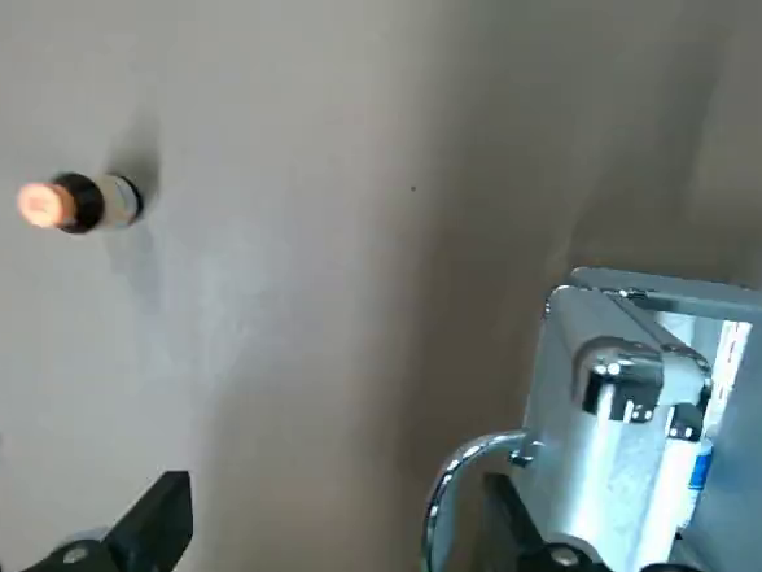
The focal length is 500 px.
how much left or right till im lined up with the handle
In cm, please. Roughly is fine. Answer in JSON. Use signs: + is right. -> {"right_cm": 4}
How far is the handle in front of your fingers, counting only the direction they point? In cm, please. Roughly is fine. Answer in JSON. -> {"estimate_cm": 9}
